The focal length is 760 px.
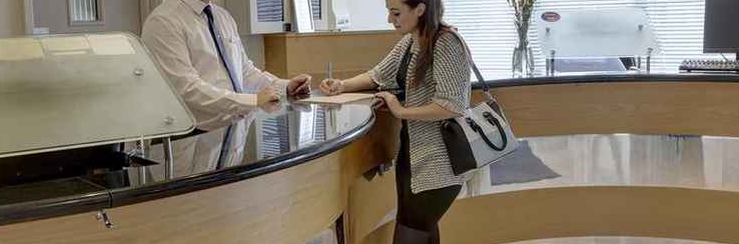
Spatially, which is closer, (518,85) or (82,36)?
(82,36)

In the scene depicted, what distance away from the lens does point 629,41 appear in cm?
397

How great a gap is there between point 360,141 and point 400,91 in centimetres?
39

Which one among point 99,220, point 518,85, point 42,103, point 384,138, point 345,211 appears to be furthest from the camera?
point 518,85

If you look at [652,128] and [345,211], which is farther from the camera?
[652,128]

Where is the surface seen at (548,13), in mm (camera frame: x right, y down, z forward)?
(950, -578, 4061)

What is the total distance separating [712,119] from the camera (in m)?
3.47

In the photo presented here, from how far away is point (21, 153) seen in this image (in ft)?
4.52

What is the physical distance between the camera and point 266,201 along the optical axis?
1599 millimetres

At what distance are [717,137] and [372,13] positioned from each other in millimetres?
4226

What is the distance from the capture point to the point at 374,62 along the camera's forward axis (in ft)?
19.0

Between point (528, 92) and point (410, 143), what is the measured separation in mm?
1245

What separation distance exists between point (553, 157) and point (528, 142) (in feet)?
0.50

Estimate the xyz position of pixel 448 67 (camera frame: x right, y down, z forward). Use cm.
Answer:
(24, -17, 232)

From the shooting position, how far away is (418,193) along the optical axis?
2460 mm

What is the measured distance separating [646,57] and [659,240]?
0.95 m

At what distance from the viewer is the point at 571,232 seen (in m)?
3.86

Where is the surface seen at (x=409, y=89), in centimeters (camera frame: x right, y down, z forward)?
(13, -11, 247)

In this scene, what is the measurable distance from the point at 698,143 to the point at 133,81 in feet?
9.55

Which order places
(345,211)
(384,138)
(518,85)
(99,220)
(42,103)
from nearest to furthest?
(99,220)
(42,103)
(345,211)
(384,138)
(518,85)

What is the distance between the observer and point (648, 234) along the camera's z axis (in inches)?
151

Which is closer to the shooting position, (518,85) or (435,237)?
(435,237)

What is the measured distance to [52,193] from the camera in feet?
4.12
